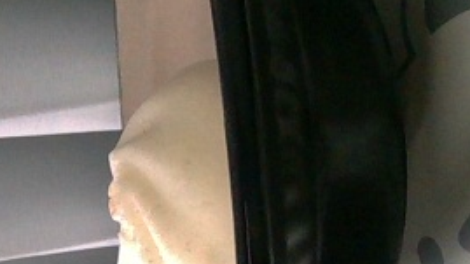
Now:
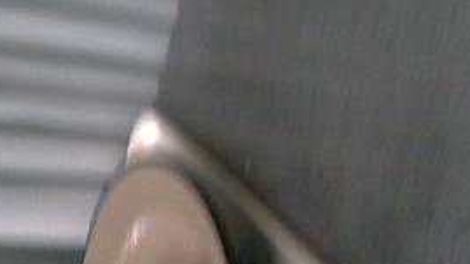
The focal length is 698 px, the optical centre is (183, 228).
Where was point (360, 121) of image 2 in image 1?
out of view
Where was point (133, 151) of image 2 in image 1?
out of view
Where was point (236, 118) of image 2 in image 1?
out of view
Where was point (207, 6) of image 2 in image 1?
out of view
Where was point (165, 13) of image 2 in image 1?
out of view
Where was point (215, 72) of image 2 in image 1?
out of view
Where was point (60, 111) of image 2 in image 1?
out of view
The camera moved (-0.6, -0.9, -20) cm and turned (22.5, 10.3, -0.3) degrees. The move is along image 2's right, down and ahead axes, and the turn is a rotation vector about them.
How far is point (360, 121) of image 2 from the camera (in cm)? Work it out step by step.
Match in image 1: out of view, so can't triangulate
Depth by eye: about 30.4 cm
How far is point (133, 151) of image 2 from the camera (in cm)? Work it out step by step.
Match in image 1: out of view, so can't triangulate
Depth by eye: about 49.9 cm
